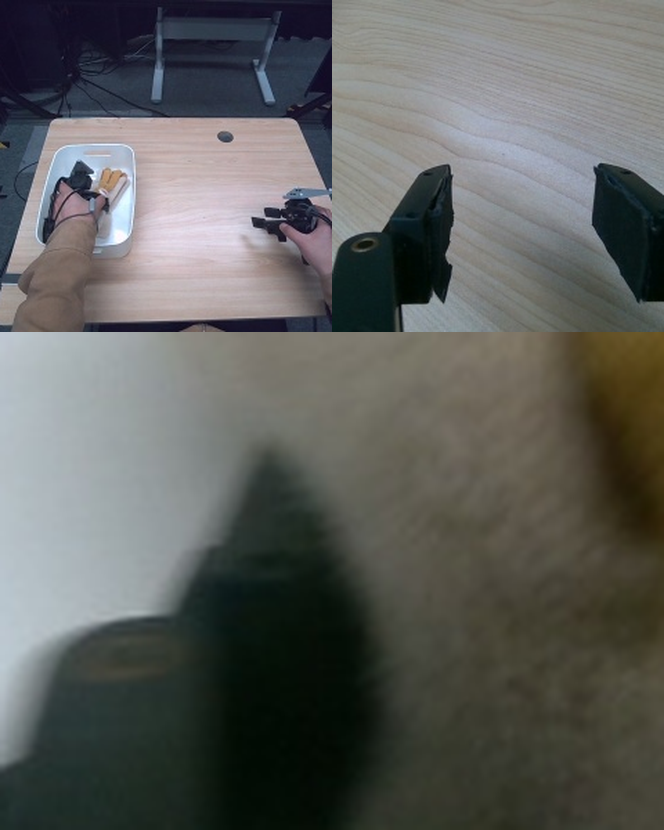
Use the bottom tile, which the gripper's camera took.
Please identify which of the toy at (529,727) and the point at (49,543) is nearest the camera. The toy at (529,727).
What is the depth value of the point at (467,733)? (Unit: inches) 3.1 in.
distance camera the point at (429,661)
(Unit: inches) 3.1 in.
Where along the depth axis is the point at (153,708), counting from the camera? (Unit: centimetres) 7.2 cm.
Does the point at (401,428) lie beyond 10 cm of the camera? Nope.
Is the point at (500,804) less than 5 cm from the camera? Nope.
